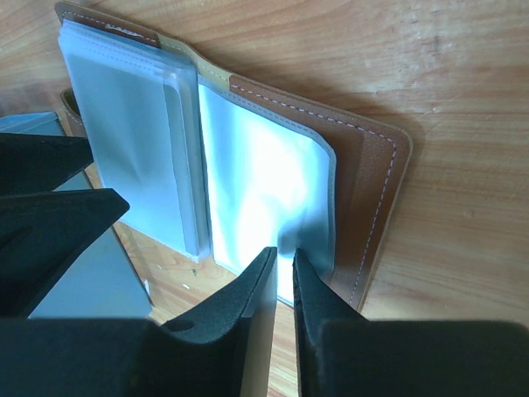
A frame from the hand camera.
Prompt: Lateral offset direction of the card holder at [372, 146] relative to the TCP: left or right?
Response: I'd say right.

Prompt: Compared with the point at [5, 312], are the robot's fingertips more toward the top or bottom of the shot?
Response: The robot's fingertips are closer to the top edge than the point at [5, 312].

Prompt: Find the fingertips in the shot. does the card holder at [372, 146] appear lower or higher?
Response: The card holder at [372, 146] is higher in the shot.

